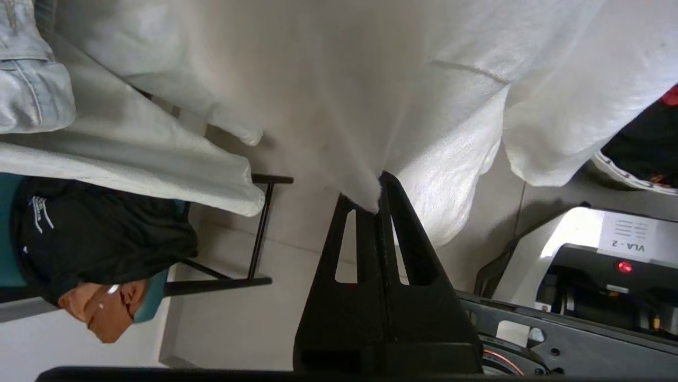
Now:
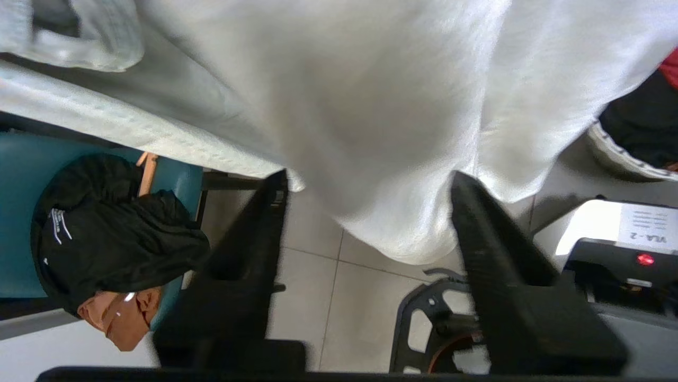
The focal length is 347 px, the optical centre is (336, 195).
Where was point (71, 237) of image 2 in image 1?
[52, 226]
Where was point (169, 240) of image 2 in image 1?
[156, 232]
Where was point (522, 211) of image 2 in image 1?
[509, 213]
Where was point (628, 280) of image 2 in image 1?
[607, 286]
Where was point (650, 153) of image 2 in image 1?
[635, 165]
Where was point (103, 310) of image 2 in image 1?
[85, 302]
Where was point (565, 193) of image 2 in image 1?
[551, 198]
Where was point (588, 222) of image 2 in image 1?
[573, 228]
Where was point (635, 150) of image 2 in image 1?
[621, 161]
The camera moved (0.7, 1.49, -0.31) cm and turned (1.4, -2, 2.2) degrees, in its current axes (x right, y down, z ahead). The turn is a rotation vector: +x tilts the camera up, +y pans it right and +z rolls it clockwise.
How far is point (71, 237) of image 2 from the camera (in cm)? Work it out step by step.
Same point in image 1: (52, 226)
Lens distortion: small
With the camera's turn undone = (52, 226) rotated by (-1.4, 2, -2.2) degrees = (72, 244)
Parallax in y = 244 − 237 = 7 px, too small to triangulate
Depth by eye ≈ 72.9 cm
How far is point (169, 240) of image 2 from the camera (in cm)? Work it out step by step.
Same point in image 1: (156, 232)
Lens distortion: small
With the camera's turn undone = (156, 232) rotated by (-1.4, 2, -2.2) degrees = (172, 246)
Parallax in y = 246 − 240 = 6 px, too small to triangulate
Depth by eye ≈ 73.6 cm
